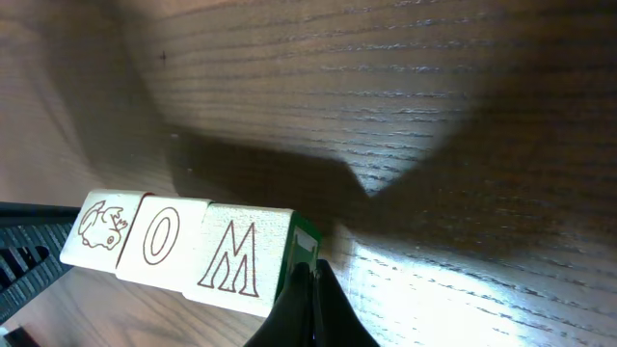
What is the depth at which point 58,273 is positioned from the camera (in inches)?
4.97

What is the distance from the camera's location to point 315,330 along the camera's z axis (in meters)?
0.064

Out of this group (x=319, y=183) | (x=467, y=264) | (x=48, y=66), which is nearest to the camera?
(x=467, y=264)

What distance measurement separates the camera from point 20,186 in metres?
0.299

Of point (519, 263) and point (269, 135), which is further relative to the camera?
point (269, 135)

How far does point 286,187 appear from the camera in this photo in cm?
11.9

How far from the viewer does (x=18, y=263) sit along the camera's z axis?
11.8cm

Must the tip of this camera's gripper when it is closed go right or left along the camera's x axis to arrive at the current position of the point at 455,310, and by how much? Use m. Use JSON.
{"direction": "right", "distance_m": 0.046}

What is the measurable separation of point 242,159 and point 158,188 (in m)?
0.068

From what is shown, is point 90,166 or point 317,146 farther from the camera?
point 90,166

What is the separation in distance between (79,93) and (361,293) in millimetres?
200

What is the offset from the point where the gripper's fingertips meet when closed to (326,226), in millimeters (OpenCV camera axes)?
(8, -15, 19)

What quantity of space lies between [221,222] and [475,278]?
0.256 ft

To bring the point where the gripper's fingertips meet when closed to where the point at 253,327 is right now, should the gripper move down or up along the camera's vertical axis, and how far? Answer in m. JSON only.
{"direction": "down", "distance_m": 0.042}

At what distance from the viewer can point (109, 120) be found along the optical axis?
0.586 feet

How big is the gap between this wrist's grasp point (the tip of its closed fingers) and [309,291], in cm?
2.2

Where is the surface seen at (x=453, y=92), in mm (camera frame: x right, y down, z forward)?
(39, -21, 82)

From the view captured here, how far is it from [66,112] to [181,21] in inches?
5.35

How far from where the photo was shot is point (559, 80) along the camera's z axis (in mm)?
69

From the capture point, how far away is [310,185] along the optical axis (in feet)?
0.371

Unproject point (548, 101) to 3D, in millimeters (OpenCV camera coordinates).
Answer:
(56, -16, 71)

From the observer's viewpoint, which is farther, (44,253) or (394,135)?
(44,253)

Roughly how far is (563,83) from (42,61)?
277mm

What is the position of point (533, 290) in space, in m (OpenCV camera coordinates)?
(0.061, 0.032, 0.083)

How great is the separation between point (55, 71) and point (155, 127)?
10.8 cm

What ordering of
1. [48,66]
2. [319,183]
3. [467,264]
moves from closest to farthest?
[467,264], [319,183], [48,66]

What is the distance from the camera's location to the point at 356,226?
0.107 metres
